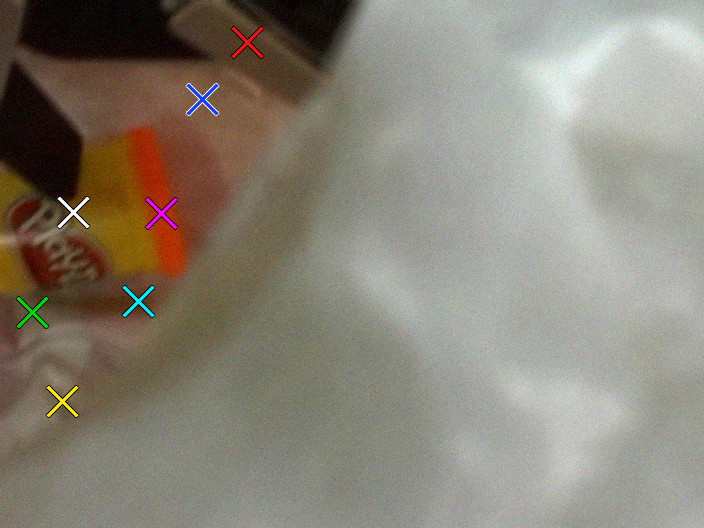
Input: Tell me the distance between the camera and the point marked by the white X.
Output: 13.6 centimeters
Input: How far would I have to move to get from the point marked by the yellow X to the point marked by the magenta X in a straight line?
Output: 6.7 centimeters
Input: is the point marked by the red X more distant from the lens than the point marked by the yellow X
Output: No
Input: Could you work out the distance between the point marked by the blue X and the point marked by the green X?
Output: 8.8 centimeters
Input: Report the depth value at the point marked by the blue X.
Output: 18.3 centimeters
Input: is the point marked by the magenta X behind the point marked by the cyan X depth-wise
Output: No
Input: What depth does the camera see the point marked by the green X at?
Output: 15.5 centimeters
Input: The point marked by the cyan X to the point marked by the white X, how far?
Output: 3.7 centimeters
